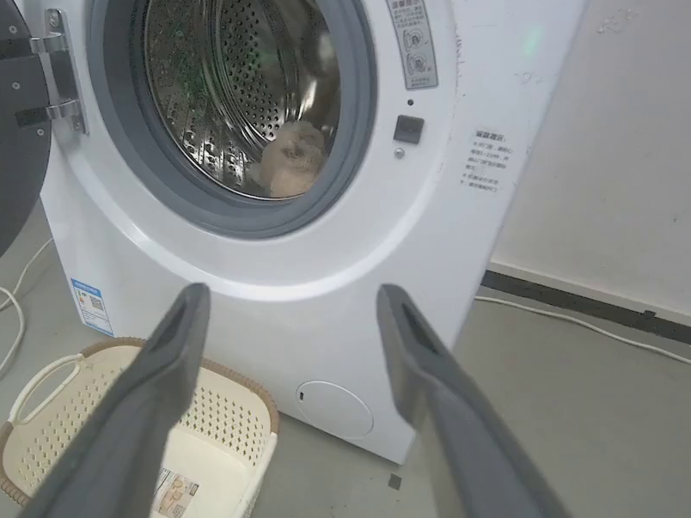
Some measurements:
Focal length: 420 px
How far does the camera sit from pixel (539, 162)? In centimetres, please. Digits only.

86.2

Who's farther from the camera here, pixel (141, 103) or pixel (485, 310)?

pixel (485, 310)

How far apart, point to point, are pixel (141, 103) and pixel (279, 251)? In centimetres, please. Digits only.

26.8

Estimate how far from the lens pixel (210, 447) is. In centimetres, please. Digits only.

59.1

